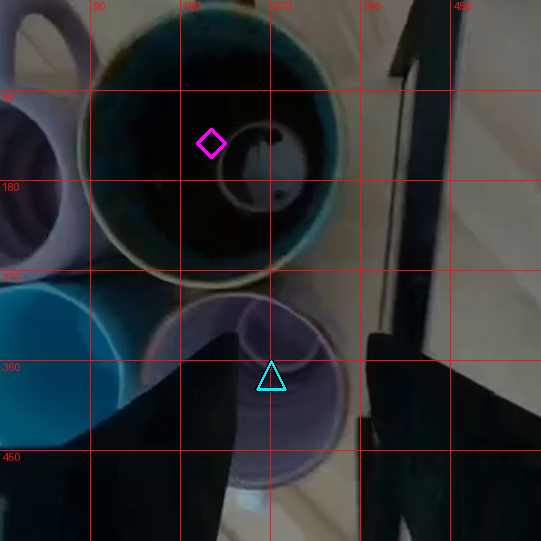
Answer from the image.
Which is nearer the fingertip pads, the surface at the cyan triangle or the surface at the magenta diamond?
the surface at the cyan triangle
